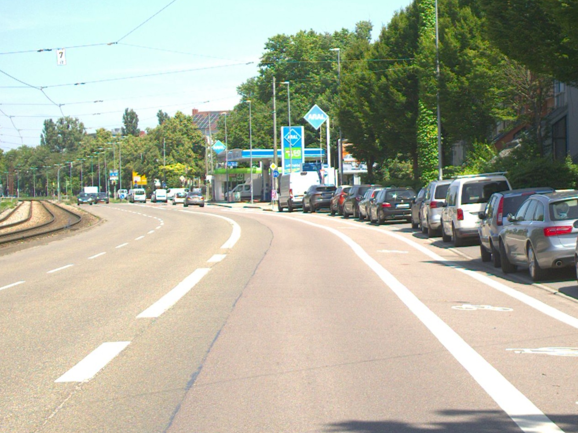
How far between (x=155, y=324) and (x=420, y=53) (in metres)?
62.9

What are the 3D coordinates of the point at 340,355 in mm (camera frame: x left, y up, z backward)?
(-461, -1236, -14104)

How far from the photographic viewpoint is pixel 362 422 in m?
10.2

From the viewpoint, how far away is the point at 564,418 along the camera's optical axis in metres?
10.5

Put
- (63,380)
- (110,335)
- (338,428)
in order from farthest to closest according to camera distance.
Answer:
1. (110,335)
2. (63,380)
3. (338,428)

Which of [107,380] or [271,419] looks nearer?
[271,419]

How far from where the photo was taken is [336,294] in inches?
872

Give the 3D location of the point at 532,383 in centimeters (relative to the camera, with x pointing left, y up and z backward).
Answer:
(-192, -131, -1241)

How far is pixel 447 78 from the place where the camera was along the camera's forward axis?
67.9 m

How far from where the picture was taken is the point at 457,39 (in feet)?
227

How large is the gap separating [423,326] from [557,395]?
5668 mm

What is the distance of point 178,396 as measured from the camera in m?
11.3

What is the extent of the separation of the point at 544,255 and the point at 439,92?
139ft

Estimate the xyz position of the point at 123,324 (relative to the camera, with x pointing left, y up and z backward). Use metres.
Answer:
(1.80, -1.17, -17.21)

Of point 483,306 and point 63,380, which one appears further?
point 483,306

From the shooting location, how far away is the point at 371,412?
10631 millimetres

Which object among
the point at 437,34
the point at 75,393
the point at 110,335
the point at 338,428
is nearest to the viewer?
the point at 338,428

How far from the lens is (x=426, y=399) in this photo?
11427 mm

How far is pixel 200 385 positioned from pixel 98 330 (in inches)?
187

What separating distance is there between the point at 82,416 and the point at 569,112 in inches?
2070

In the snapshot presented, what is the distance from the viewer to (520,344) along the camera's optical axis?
15.6 m

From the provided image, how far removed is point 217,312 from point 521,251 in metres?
11.9

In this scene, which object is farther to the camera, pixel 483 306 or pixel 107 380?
pixel 483 306
